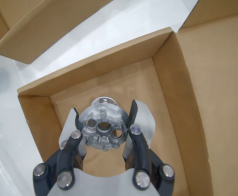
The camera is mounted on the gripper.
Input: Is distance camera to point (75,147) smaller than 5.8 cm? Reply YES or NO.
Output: NO
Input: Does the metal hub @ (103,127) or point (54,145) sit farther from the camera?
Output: It's point (54,145).
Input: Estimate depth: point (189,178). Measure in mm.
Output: It's 180 mm away.
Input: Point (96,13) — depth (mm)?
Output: The depth is 188 mm.
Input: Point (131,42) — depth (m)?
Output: Point (131,42) sits about 0.116 m away.
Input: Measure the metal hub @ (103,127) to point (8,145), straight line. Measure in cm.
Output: Looks like 25.8 cm.
